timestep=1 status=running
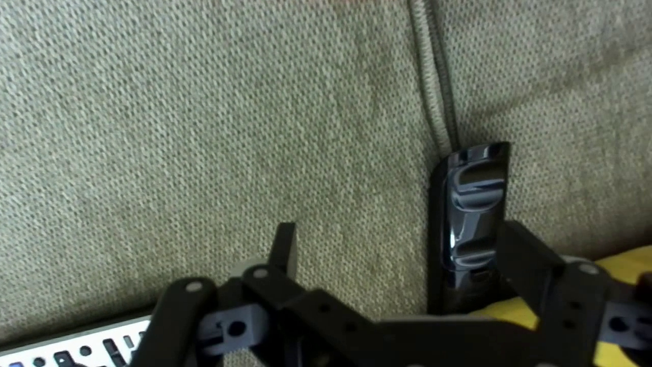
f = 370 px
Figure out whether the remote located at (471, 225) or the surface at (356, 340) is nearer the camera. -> The surface at (356, 340)
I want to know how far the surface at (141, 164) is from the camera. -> About 19.3 cm
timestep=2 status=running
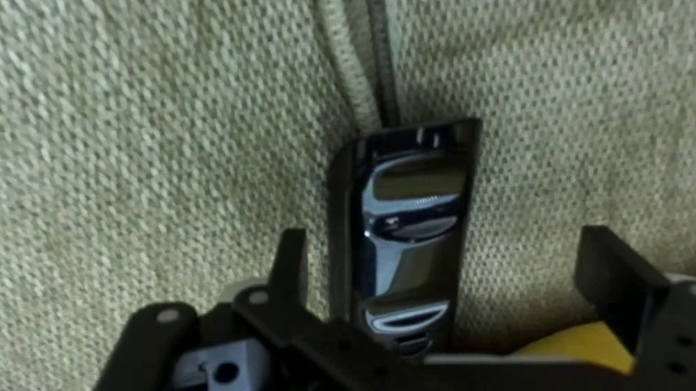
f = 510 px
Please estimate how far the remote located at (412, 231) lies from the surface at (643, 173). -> About 7.9 cm
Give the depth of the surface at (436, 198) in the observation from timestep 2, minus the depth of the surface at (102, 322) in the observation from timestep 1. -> -6.1 cm
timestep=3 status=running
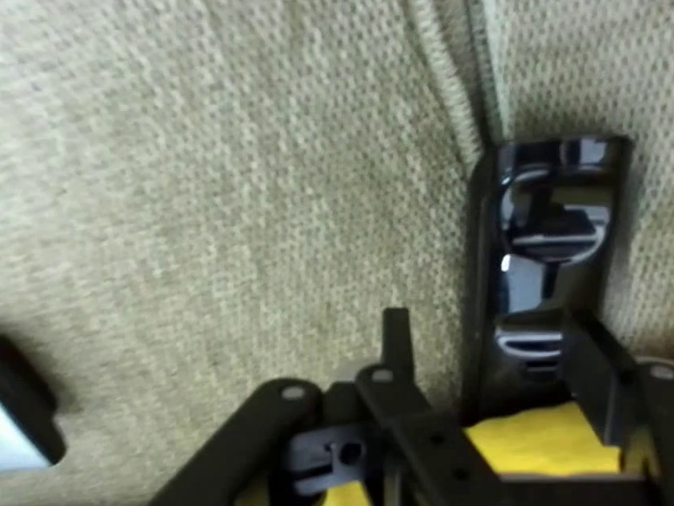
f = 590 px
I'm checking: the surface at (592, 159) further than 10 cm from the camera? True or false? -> True
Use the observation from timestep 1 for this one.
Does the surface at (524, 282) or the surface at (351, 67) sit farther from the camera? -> The surface at (351, 67)
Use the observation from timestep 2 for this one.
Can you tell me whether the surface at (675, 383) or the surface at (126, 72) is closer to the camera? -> The surface at (675, 383)
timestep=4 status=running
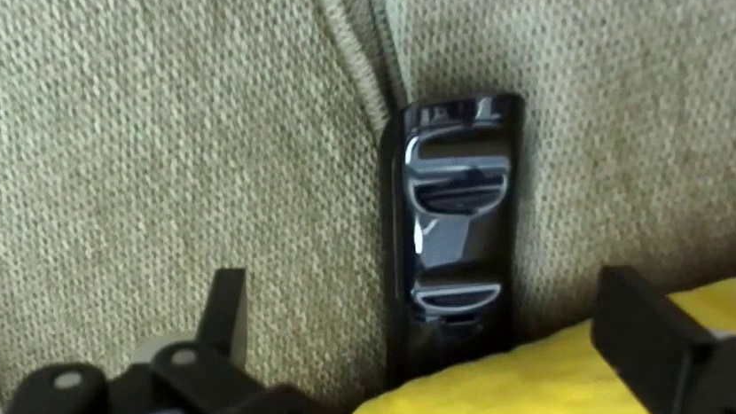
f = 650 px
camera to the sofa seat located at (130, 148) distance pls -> About 20.6 cm
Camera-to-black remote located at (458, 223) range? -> About 21.6 cm
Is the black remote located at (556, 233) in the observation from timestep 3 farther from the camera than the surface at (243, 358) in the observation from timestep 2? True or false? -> True
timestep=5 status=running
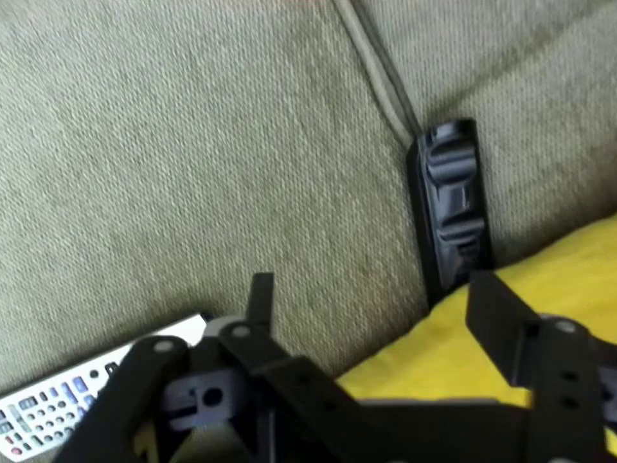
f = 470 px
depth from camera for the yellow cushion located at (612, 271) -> About 25.9 cm
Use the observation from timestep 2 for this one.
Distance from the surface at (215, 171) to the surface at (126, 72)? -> About 3.6 cm
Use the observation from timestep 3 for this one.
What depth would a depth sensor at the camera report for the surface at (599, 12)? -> About 14.8 cm
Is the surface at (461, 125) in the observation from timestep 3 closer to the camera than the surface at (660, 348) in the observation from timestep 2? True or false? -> False
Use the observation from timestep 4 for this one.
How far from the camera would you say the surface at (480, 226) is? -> About 21.8 cm
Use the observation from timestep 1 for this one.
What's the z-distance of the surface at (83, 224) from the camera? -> About 19.9 cm
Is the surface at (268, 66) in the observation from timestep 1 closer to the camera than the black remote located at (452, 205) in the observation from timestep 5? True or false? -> True
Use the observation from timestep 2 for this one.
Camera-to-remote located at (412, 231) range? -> About 15.4 cm
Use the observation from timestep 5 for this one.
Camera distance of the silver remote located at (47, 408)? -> About 32.4 cm
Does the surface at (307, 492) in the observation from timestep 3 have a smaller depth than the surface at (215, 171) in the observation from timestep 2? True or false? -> True
